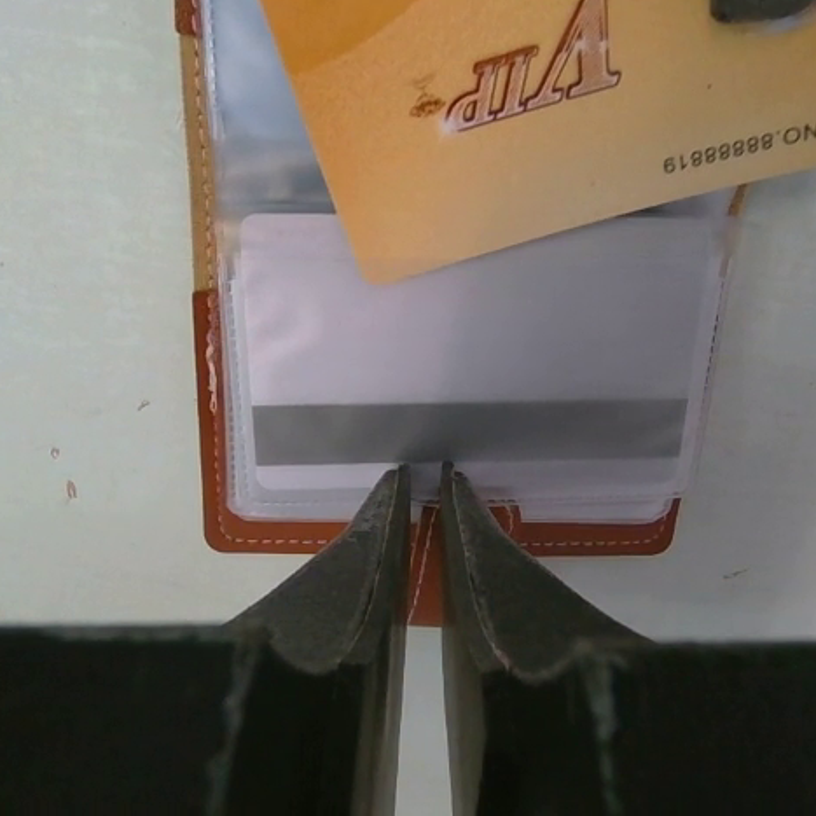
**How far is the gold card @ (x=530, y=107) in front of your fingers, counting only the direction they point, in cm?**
about 2.8 cm

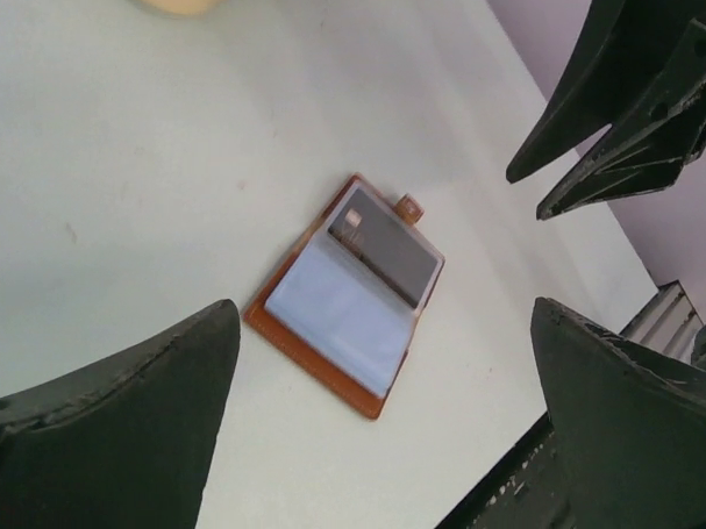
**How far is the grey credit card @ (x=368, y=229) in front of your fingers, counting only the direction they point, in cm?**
about 15.8 cm

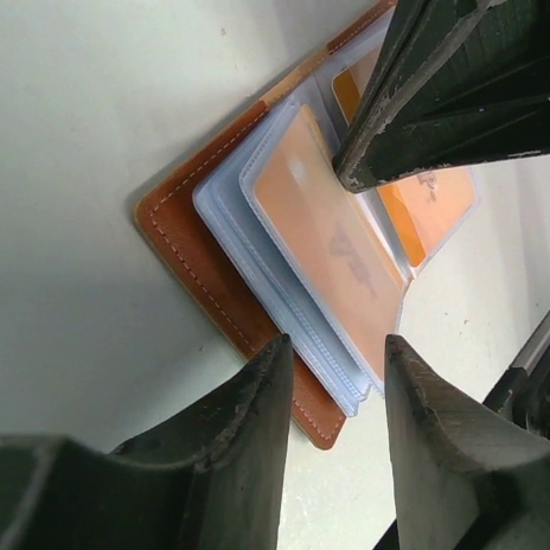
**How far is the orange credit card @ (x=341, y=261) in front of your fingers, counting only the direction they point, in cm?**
about 3.5 cm

